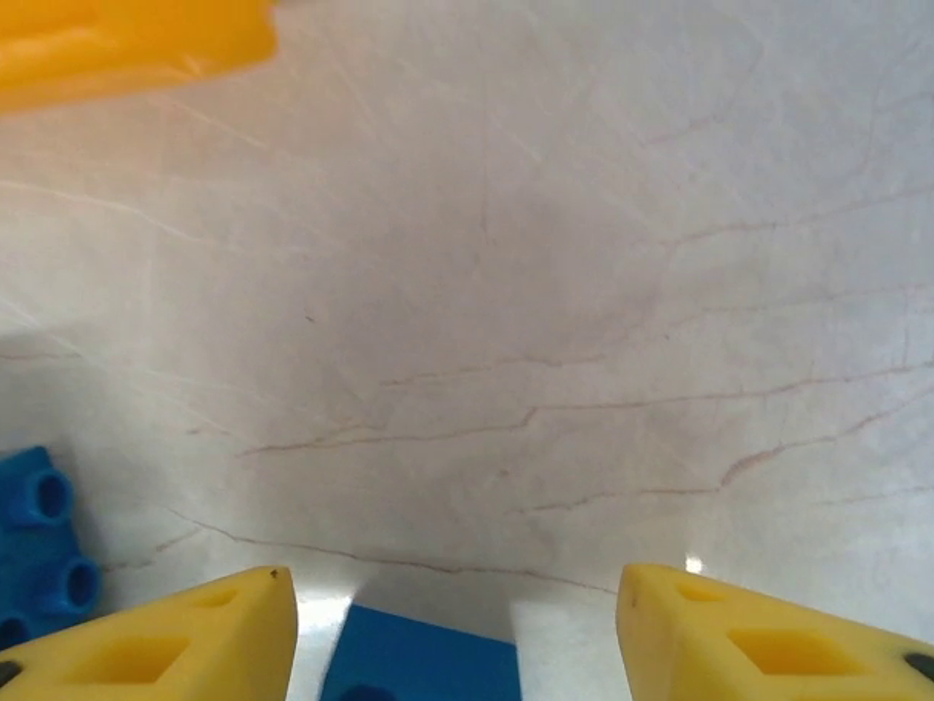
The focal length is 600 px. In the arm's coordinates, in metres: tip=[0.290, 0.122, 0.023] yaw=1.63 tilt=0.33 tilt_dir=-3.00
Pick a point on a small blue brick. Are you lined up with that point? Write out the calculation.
Small blue brick: pixel (402, 675)
Going straight down, the gripper lands at: (456, 561)
Offset right in the picture ≈ -0.009 m
Offset up in the picture ≈ -0.014 m
Picture right, in the arm's axes = (cos(yaw), sin(yaw)) = (cos(1.63), sin(1.63)) = (-0.059, 0.998)
Picture up, in the arm's axes = (-sin(yaw), cos(yaw)) = (-0.998, -0.059)
Move = offset right × picture right + offset up × picture up = -0.009 × (-0.059, 0.998) + (-0.014) × (-0.998, -0.059) = (0.015, -0.008) m
Goal = tip + move = (0.290, 0.122) + (0.015, -0.008) = (0.305, 0.114) m
Length of the move = √(0.015² + (-0.008)²) = 0.017 m
Lined up (within 0.02 m)? 0.017 < 0.02, so yes
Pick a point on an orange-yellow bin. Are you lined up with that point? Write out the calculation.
Orange-yellow bin: pixel (31, 52)
Going straight down, the gripper lands at: (456, 561)
Offset right in the picture ≈ -0.064 m
Offset up in the picture ≈ 0.084 m
Picture right, in the arm's axes = (cos(yaw), sin(yaw)) = (cos(1.63), sin(1.63)) = (-0.059, 0.998)
Picture up, in the arm's axes = (-sin(yaw), cos(yaw)) = (-0.998, -0.059)
Move = offset right × picture right + offset up × picture up = -0.064 × (-0.059, 0.998) + 0.084 × (-0.998, -0.059) = (-0.080, -0.069) m
Goal = tip + move = (0.290, 0.122) + (-0.080, -0.069) = (0.210, 0.053) m
Length of the move = √((-0.080)² + (-0.069)²) = 0.106 m
Lined up (within 0.02 m)? 0.106 ≥ 0.02, so no
